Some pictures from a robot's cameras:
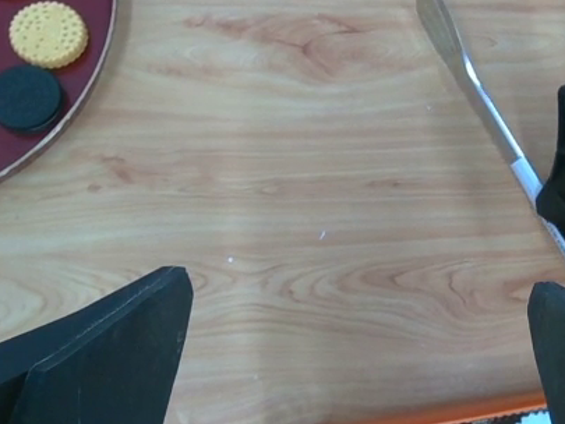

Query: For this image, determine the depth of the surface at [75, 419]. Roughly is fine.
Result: 10 cm
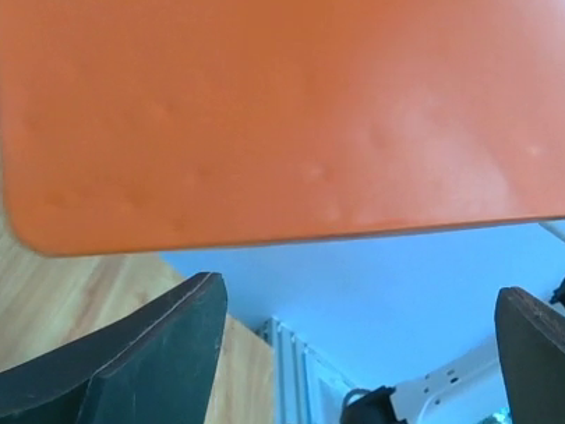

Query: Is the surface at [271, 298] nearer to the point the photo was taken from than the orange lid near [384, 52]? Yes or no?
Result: no
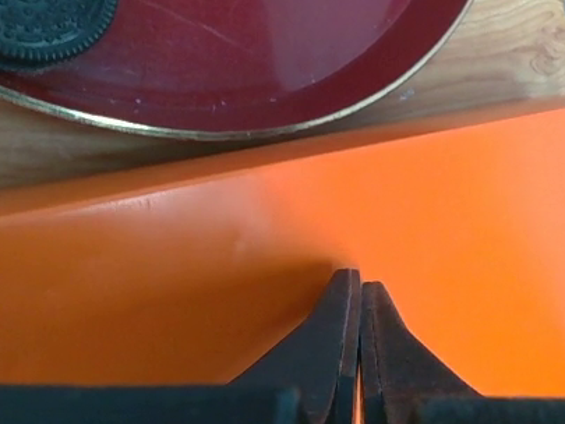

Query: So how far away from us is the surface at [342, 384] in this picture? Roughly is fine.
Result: 8 cm
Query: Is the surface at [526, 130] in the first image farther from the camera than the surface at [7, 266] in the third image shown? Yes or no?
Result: yes
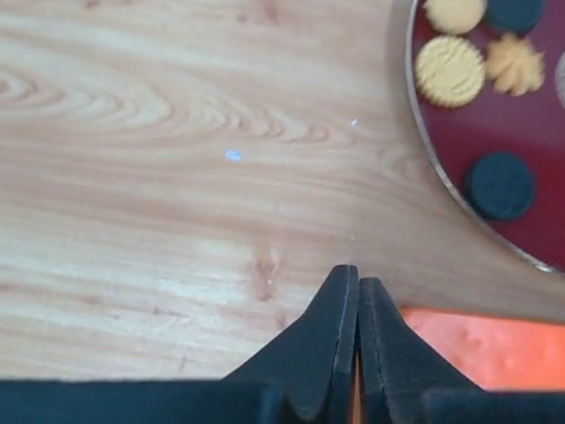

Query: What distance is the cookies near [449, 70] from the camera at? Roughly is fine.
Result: 39 cm
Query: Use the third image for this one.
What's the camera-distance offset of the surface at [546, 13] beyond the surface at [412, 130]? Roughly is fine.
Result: 14 cm
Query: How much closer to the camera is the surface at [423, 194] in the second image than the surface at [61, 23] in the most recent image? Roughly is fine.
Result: 23 cm
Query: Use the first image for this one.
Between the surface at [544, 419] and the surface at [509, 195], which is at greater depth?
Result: the surface at [509, 195]
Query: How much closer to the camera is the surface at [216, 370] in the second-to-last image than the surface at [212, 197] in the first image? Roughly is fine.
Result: 29 cm
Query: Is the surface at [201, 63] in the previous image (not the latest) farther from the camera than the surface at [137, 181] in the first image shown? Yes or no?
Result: no
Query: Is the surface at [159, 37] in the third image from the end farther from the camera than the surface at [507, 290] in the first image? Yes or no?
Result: no
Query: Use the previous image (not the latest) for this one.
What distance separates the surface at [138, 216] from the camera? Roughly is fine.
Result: 12 cm
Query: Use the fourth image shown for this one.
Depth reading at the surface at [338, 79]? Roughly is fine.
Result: 41 cm
